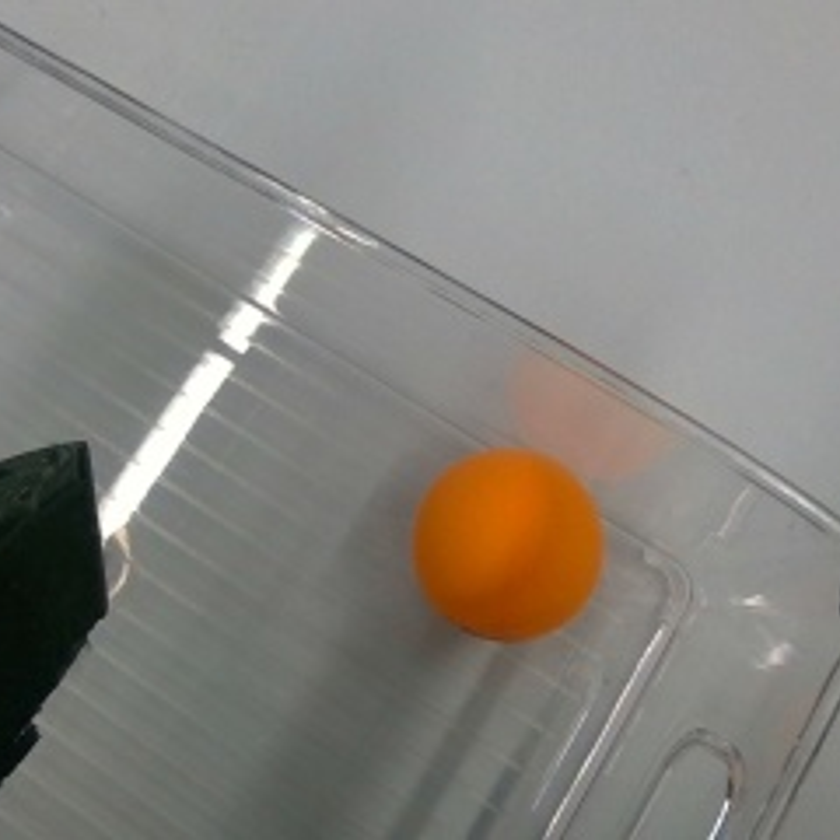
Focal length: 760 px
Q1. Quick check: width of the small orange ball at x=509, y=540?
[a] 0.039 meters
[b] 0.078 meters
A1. a

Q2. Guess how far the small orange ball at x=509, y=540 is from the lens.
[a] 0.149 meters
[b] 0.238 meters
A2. a

